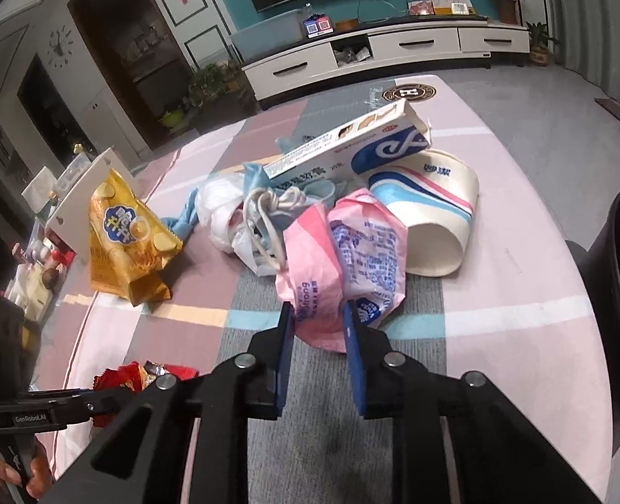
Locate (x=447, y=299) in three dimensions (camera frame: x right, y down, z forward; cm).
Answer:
(8.4, 3.0, 14.7)

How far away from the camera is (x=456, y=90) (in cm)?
110.3

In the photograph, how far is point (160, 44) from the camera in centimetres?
188.9

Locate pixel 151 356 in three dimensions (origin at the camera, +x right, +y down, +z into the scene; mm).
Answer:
(-145, 96, 201)

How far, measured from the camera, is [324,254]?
111 mm

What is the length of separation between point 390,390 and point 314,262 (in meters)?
0.061

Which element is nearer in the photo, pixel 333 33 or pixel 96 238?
pixel 96 238

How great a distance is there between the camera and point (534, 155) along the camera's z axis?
2.221 feet

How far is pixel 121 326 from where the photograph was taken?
240 millimetres

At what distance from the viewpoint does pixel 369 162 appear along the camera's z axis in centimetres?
16.0

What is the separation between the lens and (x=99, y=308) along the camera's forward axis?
0.919 ft

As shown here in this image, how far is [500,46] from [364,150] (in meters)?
2.000

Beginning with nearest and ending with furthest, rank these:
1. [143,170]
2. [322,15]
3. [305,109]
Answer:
[305,109], [143,170], [322,15]

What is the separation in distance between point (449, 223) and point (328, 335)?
87 millimetres

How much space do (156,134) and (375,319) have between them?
3183 mm

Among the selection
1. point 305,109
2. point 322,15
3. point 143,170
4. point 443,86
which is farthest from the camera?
point 322,15

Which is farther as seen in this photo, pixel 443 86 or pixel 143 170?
pixel 143 170

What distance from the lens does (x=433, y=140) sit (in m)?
0.240

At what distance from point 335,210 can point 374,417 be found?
3.58 inches

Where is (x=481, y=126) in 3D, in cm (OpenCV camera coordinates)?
(19.1, -14.0, 23.2)

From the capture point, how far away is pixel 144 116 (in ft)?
7.293

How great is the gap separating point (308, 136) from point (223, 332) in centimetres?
25.7

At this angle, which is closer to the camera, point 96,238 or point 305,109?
point 96,238
